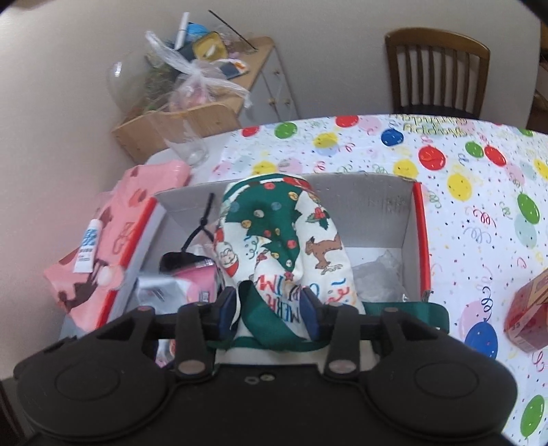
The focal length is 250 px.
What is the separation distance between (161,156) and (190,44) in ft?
1.226

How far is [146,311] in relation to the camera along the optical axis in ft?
0.277

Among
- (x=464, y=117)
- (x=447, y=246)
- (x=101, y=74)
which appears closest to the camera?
(x=447, y=246)

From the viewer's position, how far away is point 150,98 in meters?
0.569

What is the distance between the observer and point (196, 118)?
0.493m

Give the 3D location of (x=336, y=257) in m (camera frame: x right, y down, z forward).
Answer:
(0.042, 0.014, 0.151)

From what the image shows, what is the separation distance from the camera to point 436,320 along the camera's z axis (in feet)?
0.421

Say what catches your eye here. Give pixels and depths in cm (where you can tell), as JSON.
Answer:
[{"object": "bag", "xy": [284, 233], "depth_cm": 16.3}, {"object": "box", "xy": [370, 206], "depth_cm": 22.0}, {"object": "red carton", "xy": [527, 319]}, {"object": "pack", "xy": [178, 288], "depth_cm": 20.0}, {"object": "balloon tablecloth", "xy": [462, 192], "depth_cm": 26.5}]

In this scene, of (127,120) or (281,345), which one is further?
(127,120)

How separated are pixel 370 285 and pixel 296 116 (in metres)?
0.960

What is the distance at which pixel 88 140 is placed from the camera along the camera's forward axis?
1.605ft

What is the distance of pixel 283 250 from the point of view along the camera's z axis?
15.6 centimetres

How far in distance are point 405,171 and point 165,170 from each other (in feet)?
1.313

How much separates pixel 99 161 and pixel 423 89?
3.941 ft

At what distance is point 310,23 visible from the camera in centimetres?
71.1

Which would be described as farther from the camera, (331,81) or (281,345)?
(331,81)

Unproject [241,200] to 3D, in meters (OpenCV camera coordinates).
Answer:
(-0.018, -0.022, 0.170)

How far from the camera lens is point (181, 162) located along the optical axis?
427 mm
